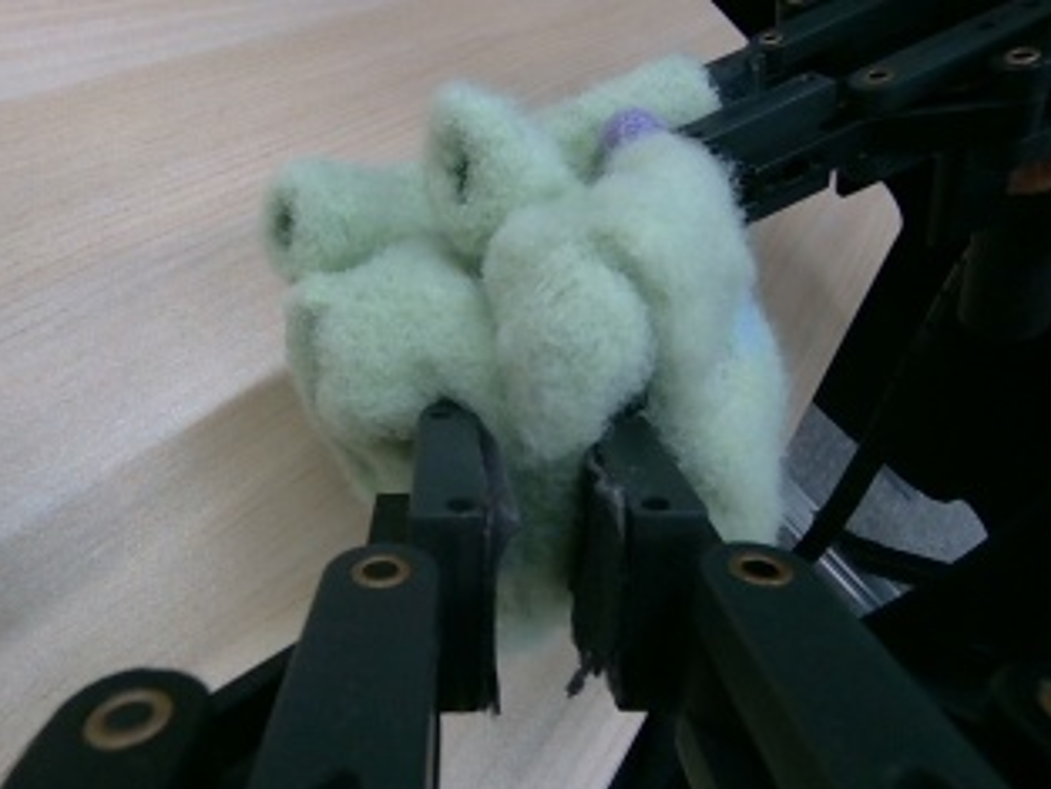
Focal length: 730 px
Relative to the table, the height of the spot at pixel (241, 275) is 0.000 m.
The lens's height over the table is 0.134 m.
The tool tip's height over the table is 0.049 m.
